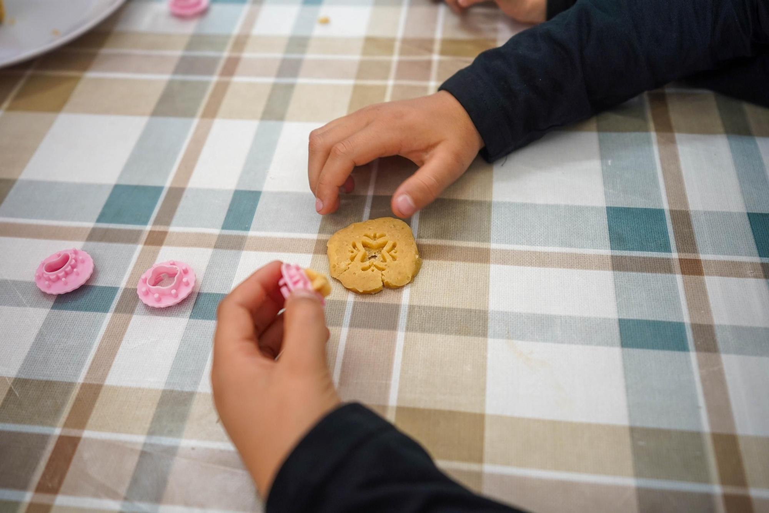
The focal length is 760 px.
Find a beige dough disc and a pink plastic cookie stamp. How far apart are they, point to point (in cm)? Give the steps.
Beige dough disc: at (373, 255), depth ~ 41.8 cm
Pink plastic cookie stamp: at (64, 271), depth ~ 41.9 cm
Difference in the image plane ~ 17.2 cm
Depth difference = 41.9 - 41.8 = 0.1 cm
Distance = sqrt(difference in the image plane**2 + depth difference**2) = sqrt(17.2**2 + 0.1**2) = 17.2 cm
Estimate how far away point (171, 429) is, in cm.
36.8
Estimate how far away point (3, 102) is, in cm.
53.7
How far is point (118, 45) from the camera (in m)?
0.576
